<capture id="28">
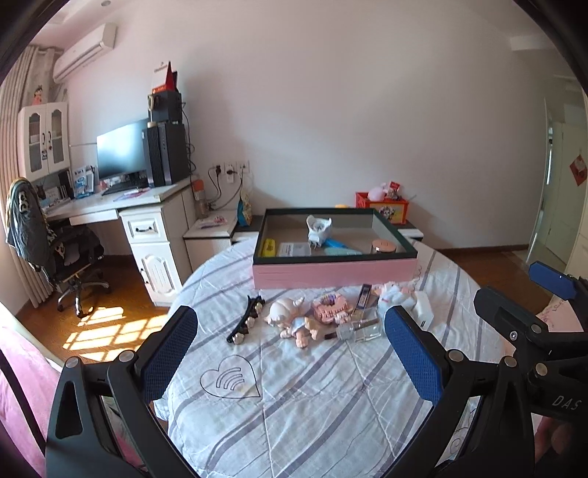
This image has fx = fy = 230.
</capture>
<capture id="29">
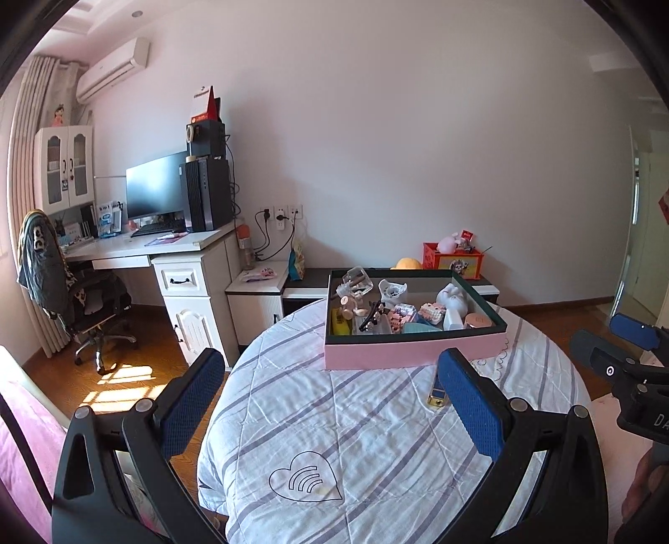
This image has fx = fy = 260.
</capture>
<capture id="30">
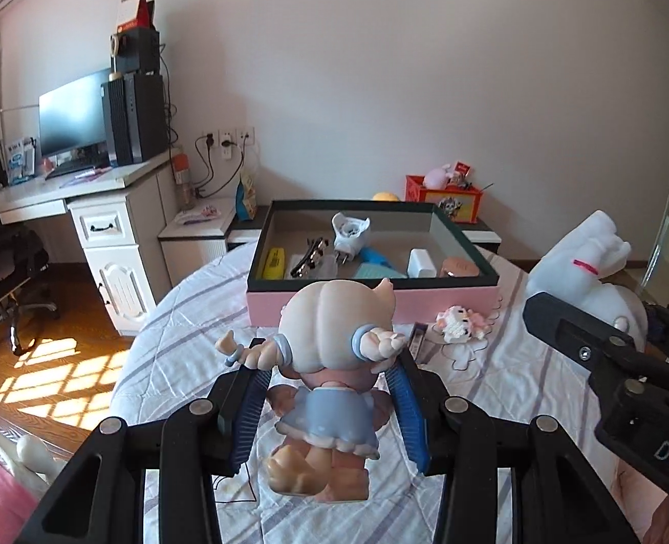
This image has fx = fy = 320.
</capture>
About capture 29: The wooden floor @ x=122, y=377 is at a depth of 109 cm.
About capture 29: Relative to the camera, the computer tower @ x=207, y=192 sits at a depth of 110 cm.
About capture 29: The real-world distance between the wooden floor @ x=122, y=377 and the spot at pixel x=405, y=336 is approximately 165 cm.
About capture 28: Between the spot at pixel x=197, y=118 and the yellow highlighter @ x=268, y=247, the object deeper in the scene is the spot at pixel x=197, y=118.
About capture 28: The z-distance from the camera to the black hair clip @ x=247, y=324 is 28 cm.
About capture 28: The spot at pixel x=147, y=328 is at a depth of 109 cm.
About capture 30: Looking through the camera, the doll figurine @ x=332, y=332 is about 10 cm away.
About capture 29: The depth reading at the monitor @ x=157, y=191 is 125 cm.
